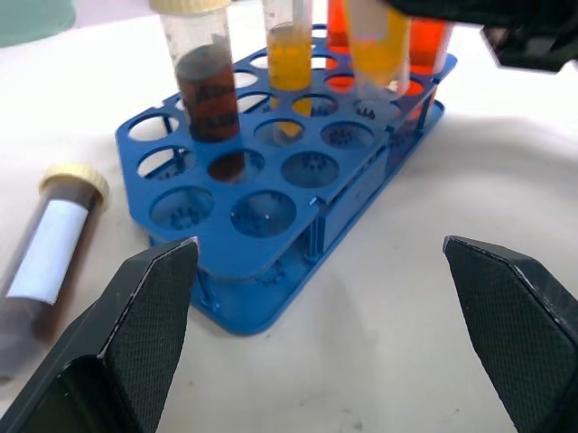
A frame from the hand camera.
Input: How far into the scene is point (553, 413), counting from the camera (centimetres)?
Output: Close to 6.2 centimeters.
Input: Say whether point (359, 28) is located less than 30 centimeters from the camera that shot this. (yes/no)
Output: yes
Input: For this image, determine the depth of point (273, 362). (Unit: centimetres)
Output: About 15.0 centimeters from the camera.
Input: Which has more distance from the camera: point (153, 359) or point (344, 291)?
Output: Point (344, 291) lies farther out.
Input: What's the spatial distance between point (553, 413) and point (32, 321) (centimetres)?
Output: roughly 17.1 centimeters
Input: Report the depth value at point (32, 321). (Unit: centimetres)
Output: The depth is 14.4 centimeters.
